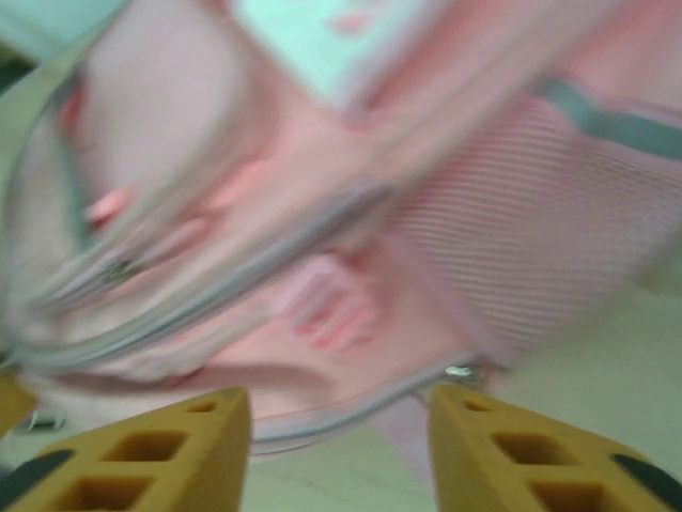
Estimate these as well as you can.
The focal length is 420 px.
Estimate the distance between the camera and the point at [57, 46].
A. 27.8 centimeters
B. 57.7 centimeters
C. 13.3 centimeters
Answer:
B
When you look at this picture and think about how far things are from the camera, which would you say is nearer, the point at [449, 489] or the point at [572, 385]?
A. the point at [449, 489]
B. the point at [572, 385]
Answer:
A
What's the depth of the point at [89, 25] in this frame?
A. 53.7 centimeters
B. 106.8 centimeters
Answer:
A
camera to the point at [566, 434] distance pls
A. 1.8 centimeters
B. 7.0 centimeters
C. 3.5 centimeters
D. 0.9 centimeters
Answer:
B
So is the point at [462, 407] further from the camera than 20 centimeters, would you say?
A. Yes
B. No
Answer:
B
